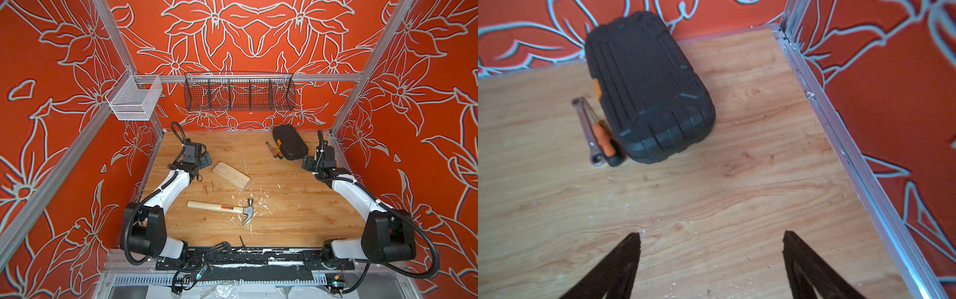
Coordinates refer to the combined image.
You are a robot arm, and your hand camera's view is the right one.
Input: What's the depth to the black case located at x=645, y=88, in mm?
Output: approx. 230 millimeters
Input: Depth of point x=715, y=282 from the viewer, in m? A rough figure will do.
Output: approx. 0.21 meters
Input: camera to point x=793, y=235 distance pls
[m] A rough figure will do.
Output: approx. 0.08 meters
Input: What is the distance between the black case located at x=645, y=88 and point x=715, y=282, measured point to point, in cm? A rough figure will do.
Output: approx. 25 centimeters
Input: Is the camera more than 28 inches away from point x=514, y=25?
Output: no
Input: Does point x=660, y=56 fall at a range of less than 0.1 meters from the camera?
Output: no
